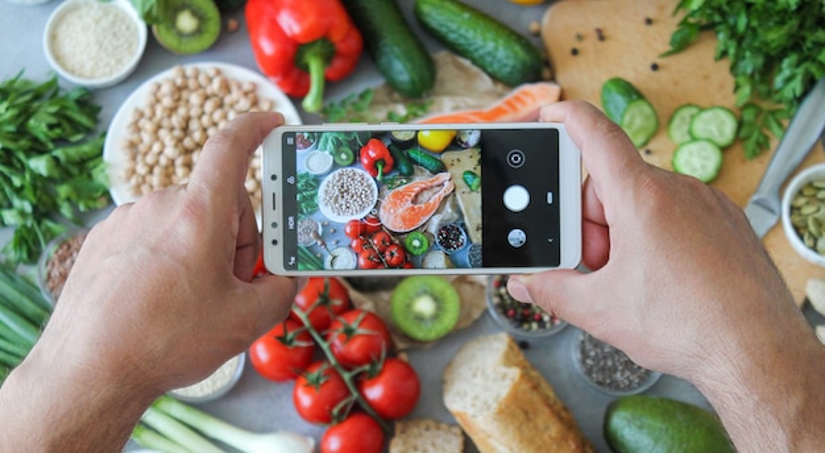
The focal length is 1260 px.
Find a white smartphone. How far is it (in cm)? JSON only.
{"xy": [422, 199], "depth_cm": 73.5}
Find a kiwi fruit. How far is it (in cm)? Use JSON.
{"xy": [425, 307], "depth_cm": 88.0}
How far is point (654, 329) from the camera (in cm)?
67.2
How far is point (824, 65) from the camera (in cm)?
85.3
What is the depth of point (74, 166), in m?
0.90
